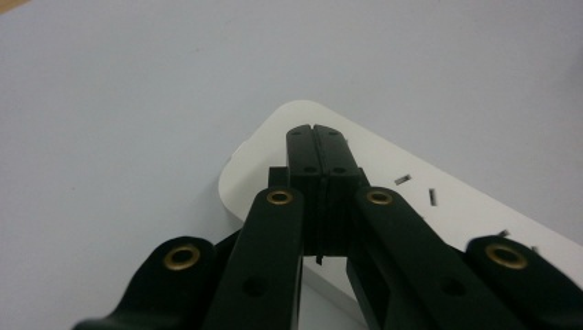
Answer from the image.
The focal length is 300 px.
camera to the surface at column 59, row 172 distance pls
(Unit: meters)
0.160 m
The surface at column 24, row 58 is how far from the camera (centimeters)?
19.9 cm
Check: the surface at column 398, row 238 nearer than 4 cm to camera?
no
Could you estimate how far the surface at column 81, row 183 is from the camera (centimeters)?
15.7 cm
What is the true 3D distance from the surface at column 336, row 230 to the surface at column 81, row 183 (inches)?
5.6 in
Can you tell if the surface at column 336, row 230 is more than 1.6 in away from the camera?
yes
